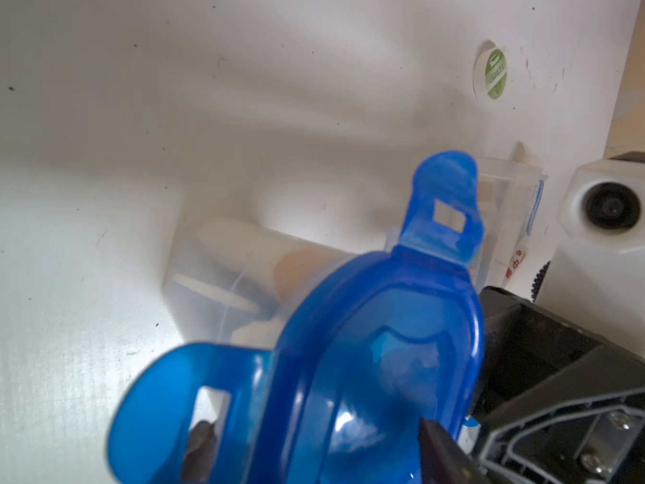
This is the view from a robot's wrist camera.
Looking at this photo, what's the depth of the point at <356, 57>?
Around 23.1 cm
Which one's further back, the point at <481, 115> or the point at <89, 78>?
The point at <481, 115>
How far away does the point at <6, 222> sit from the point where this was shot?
Around 13.7 cm
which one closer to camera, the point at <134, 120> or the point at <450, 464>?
The point at <450, 464>
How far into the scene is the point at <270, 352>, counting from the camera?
Around 7.0 cm
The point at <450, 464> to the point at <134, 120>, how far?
Around 18.2 cm
